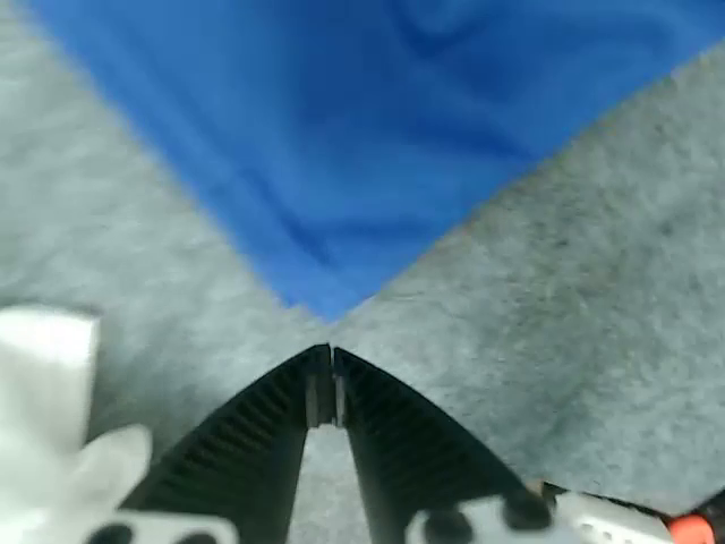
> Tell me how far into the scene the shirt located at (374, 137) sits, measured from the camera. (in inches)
Roughly 6.9 in from the viewpoint.
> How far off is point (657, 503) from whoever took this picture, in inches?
It's roughly 9.0 in from the lens.
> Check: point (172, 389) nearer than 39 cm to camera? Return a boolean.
true
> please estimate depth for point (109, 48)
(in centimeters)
Somewhere near 16.6 cm.
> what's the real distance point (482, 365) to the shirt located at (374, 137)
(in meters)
~0.100 m
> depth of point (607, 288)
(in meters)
Looks like 0.194 m.
